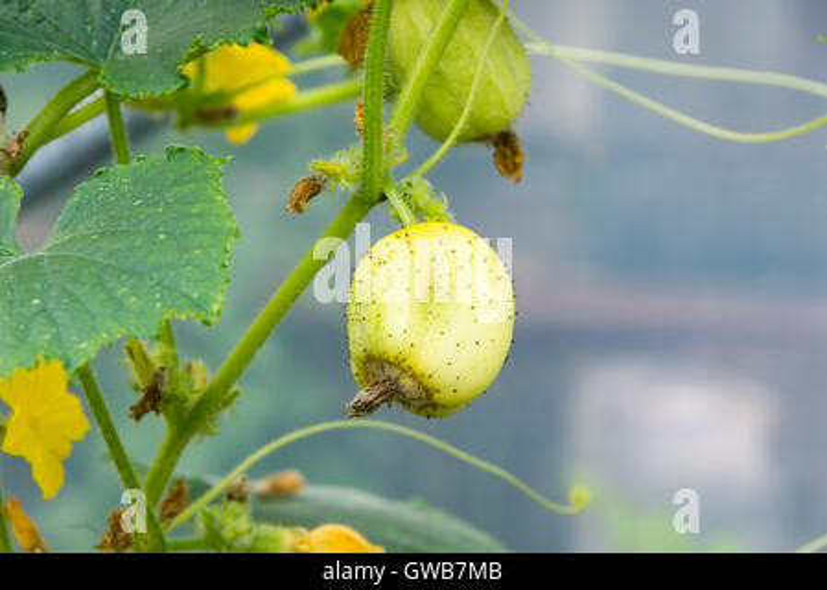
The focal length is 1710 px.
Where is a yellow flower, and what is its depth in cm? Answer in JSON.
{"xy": [244, 80], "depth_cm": 78.3}
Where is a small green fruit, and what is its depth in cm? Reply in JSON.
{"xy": [428, 319], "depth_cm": 52.6}
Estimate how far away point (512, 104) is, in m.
0.63
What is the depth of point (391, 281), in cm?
52.6
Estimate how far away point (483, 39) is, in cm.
61.2
